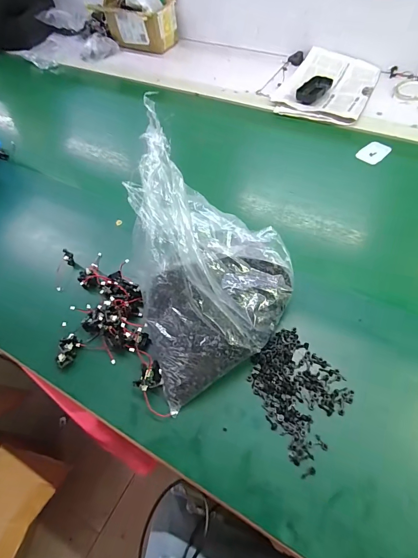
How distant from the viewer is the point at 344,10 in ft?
2.472

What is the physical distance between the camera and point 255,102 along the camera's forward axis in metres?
0.737

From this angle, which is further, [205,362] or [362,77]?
[362,77]

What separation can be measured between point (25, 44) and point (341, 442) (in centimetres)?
138.6

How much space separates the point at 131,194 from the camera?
335 mm

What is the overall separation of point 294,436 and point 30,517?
1.881 ft

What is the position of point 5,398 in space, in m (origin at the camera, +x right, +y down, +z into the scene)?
(-0.654, 0.384, 1.068)

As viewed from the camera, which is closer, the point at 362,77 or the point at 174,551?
the point at 174,551

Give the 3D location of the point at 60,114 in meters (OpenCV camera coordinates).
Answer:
(-0.543, -0.603, 1.167)

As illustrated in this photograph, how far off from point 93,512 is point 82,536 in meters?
0.058

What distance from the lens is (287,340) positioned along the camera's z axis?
1.346 feet

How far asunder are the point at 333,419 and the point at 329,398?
23mm

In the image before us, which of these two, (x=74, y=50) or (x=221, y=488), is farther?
(x=74, y=50)

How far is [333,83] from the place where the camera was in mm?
765

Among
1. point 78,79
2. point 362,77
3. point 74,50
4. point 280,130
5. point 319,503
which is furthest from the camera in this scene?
point 78,79

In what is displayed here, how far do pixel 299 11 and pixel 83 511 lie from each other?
1.516 meters

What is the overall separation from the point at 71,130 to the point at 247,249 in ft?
3.639

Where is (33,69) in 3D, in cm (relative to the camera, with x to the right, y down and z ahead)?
(-56.0, -66.9, 101.3)

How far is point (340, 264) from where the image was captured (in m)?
0.483

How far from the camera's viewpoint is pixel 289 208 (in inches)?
21.70

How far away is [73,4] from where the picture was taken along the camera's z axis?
1053mm

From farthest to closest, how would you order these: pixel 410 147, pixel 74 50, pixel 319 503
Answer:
pixel 74 50 → pixel 410 147 → pixel 319 503

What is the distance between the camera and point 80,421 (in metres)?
0.719
